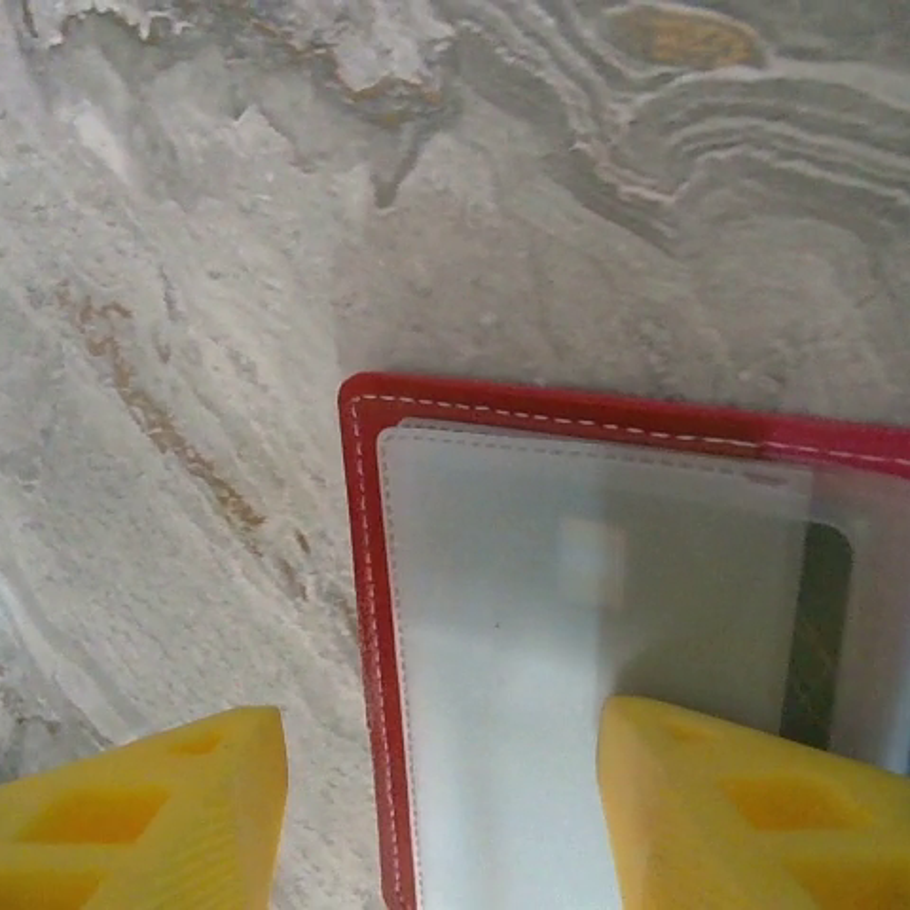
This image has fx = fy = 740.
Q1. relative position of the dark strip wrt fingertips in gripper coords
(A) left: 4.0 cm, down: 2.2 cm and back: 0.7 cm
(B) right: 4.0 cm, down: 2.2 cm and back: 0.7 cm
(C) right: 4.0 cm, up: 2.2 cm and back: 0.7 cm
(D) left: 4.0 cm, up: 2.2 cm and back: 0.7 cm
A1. C

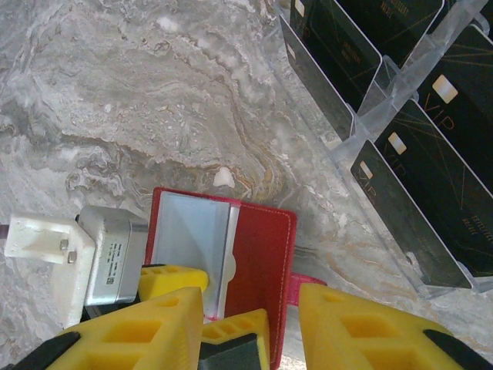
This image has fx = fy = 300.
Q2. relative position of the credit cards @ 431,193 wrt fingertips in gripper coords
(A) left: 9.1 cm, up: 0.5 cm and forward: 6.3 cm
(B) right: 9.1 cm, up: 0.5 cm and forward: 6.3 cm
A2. B

